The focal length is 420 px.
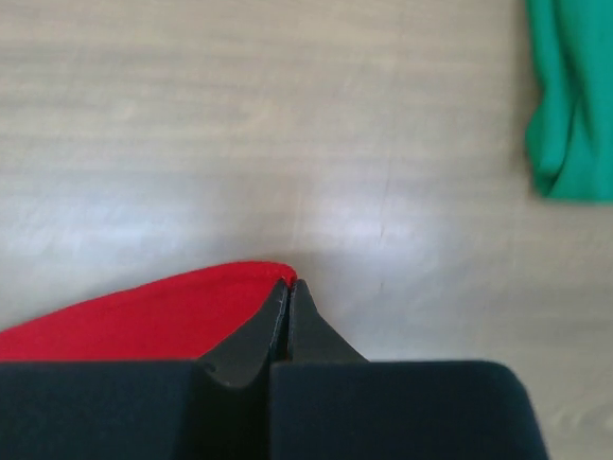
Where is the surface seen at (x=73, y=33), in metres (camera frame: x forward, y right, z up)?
(0.214, -0.121, 0.102)

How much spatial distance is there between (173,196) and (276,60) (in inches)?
3.50

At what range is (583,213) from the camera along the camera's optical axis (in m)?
0.224

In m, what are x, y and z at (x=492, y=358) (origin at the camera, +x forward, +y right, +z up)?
(0.222, 0.101, -0.070)

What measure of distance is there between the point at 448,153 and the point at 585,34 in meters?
0.079

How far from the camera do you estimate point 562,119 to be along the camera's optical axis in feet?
0.658

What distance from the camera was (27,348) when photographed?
0.687 feet

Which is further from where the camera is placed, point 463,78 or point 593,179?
point 463,78

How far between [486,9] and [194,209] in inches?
7.42

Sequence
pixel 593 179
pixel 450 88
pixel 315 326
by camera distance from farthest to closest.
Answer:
pixel 450 88 > pixel 593 179 > pixel 315 326

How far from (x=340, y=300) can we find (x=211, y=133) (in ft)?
0.363

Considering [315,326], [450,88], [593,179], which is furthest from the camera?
[450,88]

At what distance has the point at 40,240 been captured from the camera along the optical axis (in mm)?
214

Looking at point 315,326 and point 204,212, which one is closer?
point 315,326

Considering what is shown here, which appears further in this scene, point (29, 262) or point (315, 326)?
point (29, 262)

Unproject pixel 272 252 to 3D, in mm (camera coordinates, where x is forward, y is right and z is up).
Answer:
(218, -18, -12)

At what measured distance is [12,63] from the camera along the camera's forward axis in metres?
0.213

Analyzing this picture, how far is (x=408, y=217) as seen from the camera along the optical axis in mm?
221

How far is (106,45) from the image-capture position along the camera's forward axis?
215 millimetres

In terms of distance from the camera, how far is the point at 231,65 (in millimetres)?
217

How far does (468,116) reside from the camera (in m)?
0.222

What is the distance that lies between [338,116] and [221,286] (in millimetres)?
108

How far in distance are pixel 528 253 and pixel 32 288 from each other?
263 mm
